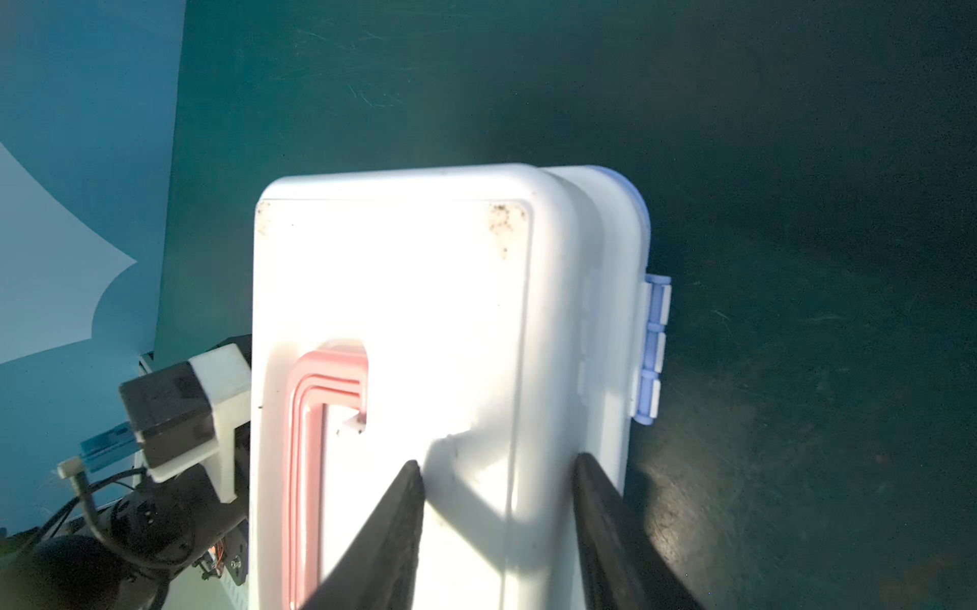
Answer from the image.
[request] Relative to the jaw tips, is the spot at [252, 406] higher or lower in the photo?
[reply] higher
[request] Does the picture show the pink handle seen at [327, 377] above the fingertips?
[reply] yes
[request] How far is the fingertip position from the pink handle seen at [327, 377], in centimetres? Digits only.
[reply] 6.5
